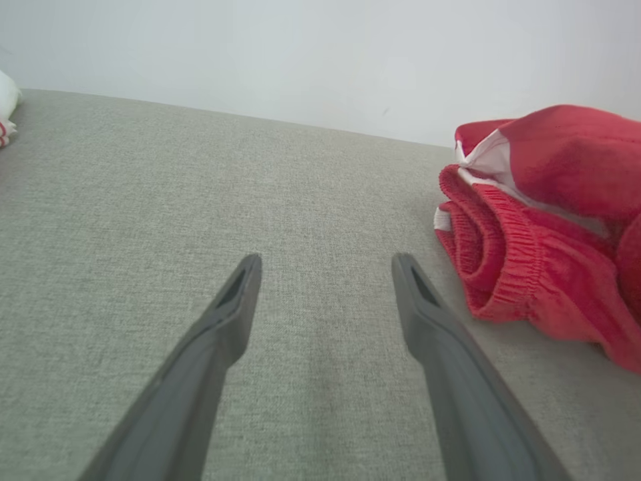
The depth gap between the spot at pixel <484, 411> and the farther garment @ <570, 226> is 11.5 centimeters.
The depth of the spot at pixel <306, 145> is 35.1 centimeters.
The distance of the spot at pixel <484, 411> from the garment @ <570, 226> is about 16.2 centimeters.
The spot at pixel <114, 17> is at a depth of 46.0 centimeters.
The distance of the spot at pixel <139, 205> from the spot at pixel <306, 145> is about 18.6 centimeters.
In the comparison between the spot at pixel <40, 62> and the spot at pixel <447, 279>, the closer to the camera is the spot at pixel <447, 279>.
